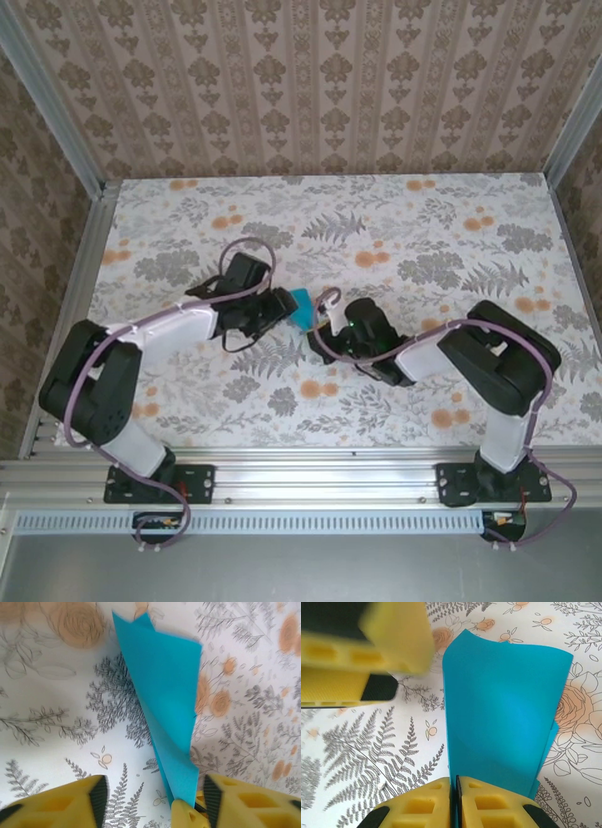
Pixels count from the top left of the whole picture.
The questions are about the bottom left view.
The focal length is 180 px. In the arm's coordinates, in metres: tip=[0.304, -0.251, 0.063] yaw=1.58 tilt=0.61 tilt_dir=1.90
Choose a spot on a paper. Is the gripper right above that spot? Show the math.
Paper: pixel (164, 696)
Going straight down, the gripper lands at: (115, 746)
Error right in the image: about 0.038 m
Error up in the image: about 0.035 m
Image right, in the arm's axes = (cos(yaw), sin(yaw)) = (cos(1.58), sin(1.58)) = (-0.009, 1.000)
Image up, in the arm's axes = (-sin(yaw), cos(yaw)) = (-1.000, -0.009)
Move = error right * image right + error up * image up = 0.038 * (-0.009, 1.000) + 0.035 * (-1.000, -0.009) = (-0.035, 0.038) m
Goal = tip + move = (0.304, -0.251) + (-0.035, 0.038) = (0.269, -0.213) m
Length of the move = sqrt((-0.035)^2 + 0.038^2) = 0.052 m
Lined up (within 0.02 m)? 0.052 >= 0.02, so no
